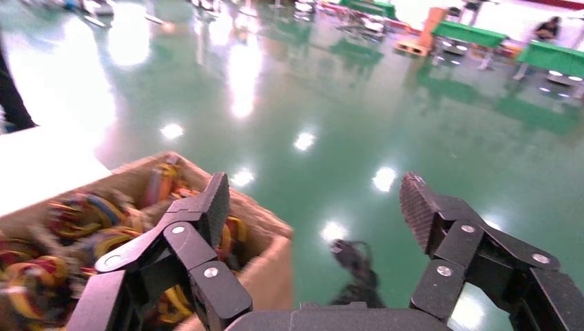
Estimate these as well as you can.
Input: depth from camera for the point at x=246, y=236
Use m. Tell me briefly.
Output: Estimated at 0.430 metres.
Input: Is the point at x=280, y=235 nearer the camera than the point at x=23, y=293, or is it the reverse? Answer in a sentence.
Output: The nearer one is the point at x=23, y=293.
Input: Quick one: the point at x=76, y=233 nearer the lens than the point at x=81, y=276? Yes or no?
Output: No.
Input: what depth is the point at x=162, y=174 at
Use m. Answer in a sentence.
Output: It's 0.448 metres away.
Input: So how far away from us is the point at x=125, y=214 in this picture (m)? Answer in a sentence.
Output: I'd estimate 0.396 metres.
